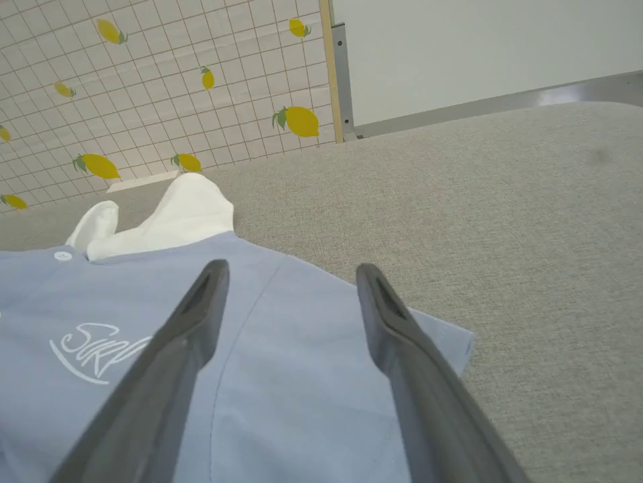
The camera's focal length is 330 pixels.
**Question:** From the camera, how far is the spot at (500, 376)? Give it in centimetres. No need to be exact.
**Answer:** approximately 18 centimetres

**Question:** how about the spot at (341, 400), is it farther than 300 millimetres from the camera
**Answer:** nope

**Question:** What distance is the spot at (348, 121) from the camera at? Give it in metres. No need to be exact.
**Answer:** approximately 1.07 metres

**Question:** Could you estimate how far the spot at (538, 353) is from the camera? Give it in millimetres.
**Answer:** approximately 187 millimetres

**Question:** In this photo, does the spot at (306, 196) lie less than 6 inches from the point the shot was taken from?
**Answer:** nope

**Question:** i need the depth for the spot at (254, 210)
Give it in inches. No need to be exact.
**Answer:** approximately 12 inches

